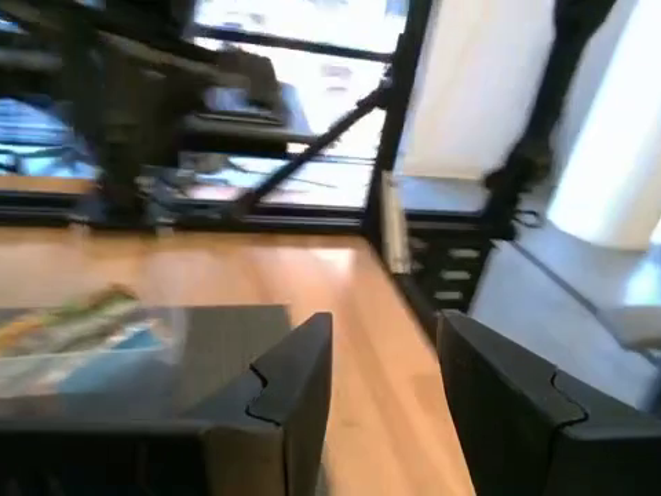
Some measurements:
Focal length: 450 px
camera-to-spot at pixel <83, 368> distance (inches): 12.1
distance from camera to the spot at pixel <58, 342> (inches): 14.3
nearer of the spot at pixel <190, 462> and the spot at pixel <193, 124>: spot at pixel <190, 462>
